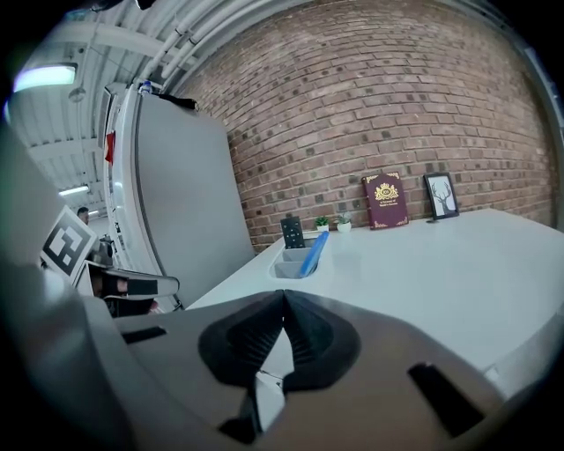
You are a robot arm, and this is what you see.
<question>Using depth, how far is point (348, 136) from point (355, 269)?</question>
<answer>58.3 centimeters</answer>
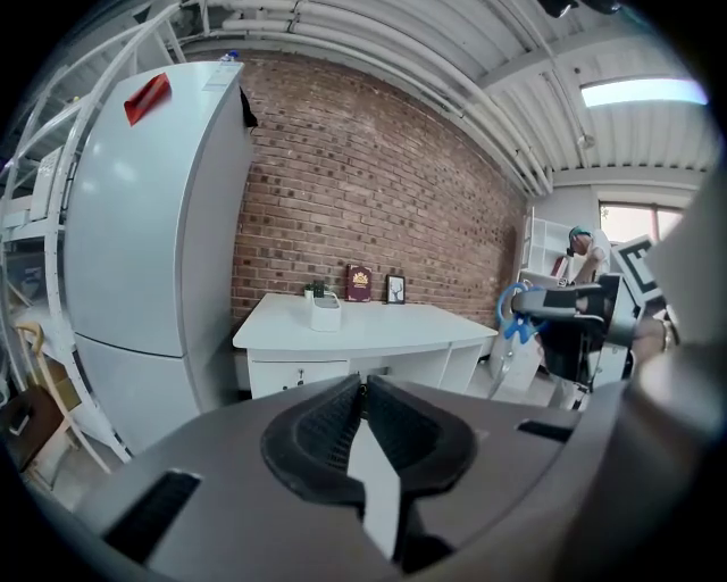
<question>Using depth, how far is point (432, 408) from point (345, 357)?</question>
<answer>51.7 centimeters</answer>
